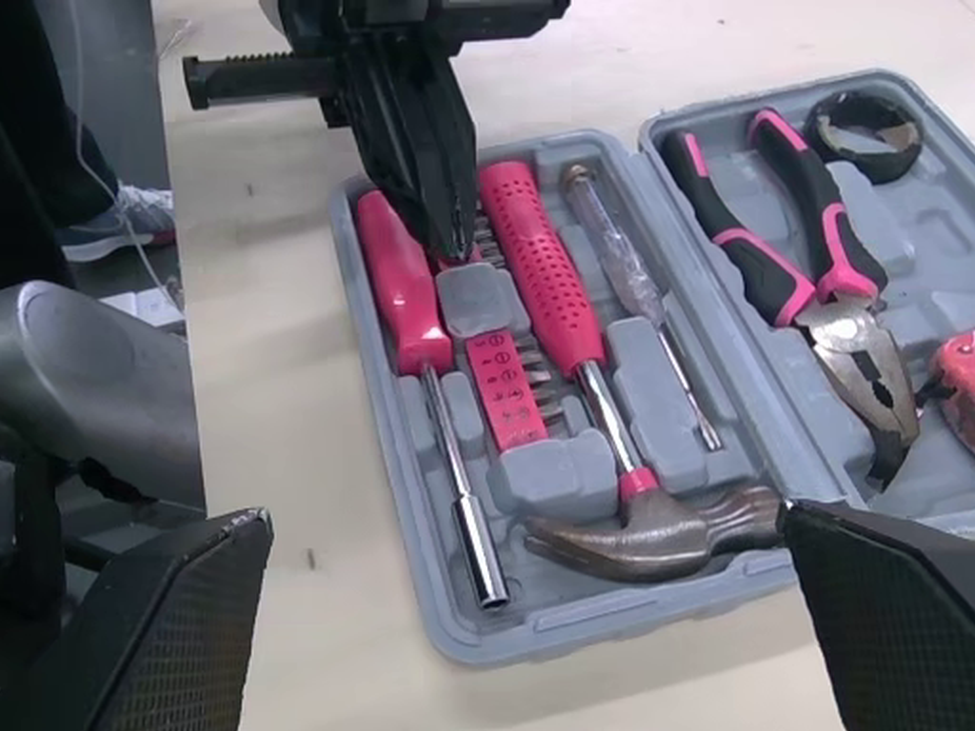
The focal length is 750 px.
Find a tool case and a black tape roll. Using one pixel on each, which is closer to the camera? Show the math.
Tool case: at (968, 252), depth ≈ 27.4 cm
Black tape roll: at (850, 122), depth ≈ 31.8 cm
Comparison: 27.4 < 31.8
Answer: tool case
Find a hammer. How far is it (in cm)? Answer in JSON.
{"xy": [667, 537], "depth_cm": 21.7}
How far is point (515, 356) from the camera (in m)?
0.250
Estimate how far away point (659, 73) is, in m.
0.355
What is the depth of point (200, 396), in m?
0.271
